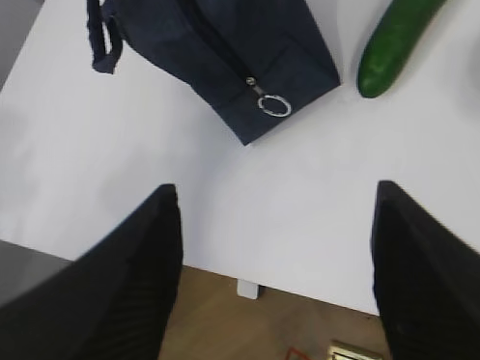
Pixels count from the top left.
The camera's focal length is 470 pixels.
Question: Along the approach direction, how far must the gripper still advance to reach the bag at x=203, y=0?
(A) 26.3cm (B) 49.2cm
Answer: A

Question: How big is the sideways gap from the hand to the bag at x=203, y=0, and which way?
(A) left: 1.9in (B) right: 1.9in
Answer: A

